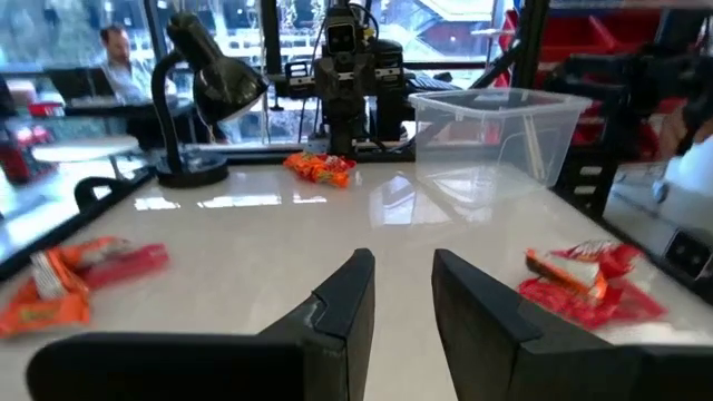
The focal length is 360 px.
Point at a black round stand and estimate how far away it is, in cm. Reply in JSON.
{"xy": [204, 166], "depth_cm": 65.2}
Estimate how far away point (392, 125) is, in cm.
112.4
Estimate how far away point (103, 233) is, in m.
0.49
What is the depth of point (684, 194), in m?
2.97
